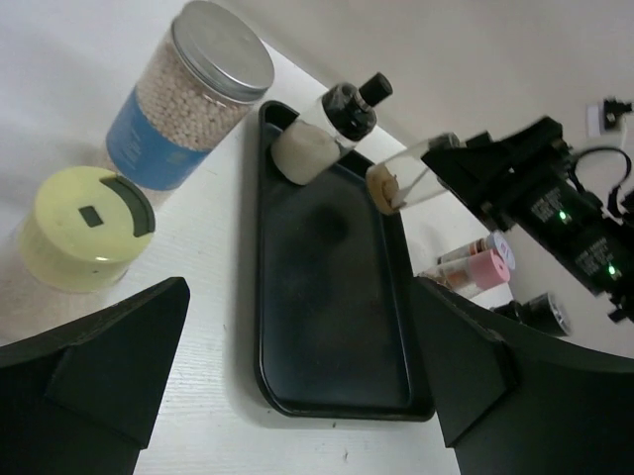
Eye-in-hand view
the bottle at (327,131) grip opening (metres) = 0.06
